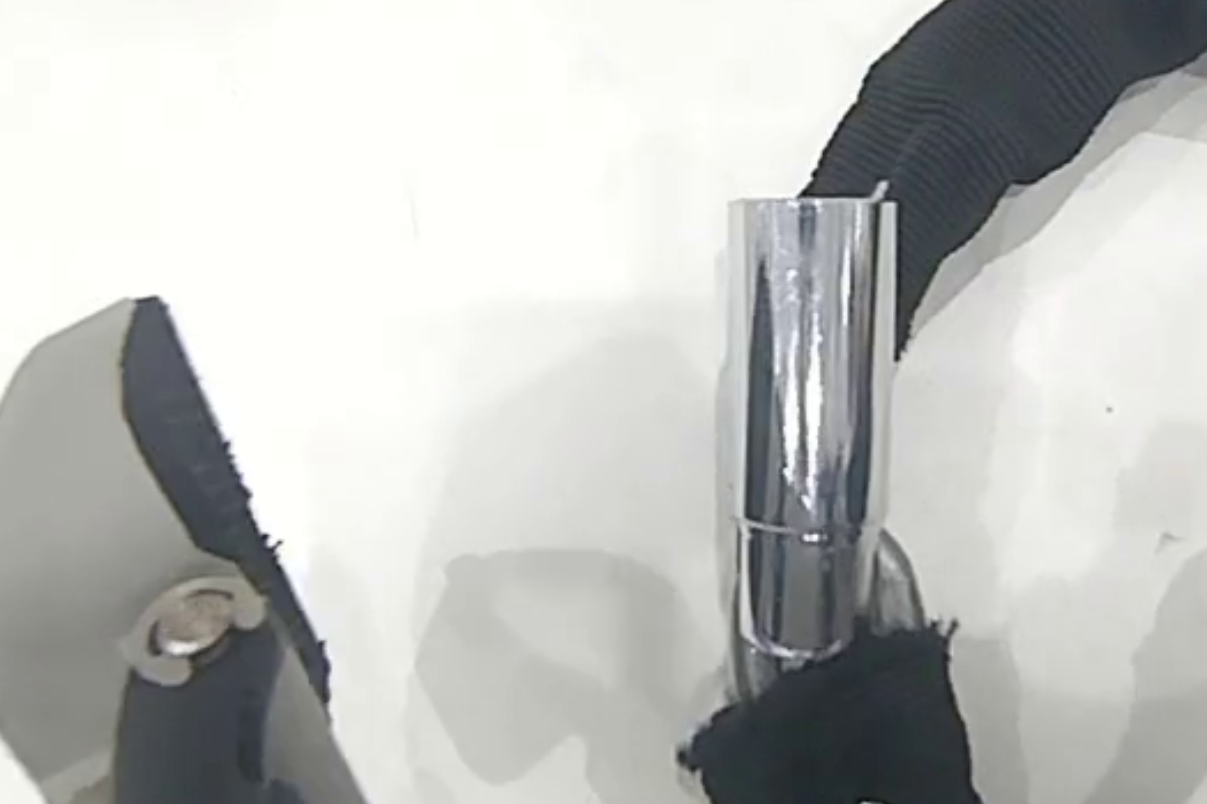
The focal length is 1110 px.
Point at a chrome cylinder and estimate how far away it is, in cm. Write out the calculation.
Pixel: (805, 395)
Edge pixels: (799, 200), (826, 655)
Span in pixels = sqrt((826 - 799)**2 + (655 - 200)**2) = 456 px
Actual span ~ 4.9 cm
Distance from the camera = focal length * actual span / span in pixels = 1110 * 4.9 / 456 = 11.9 cm
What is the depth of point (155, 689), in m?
0.08
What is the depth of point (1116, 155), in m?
0.16
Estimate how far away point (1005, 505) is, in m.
0.15
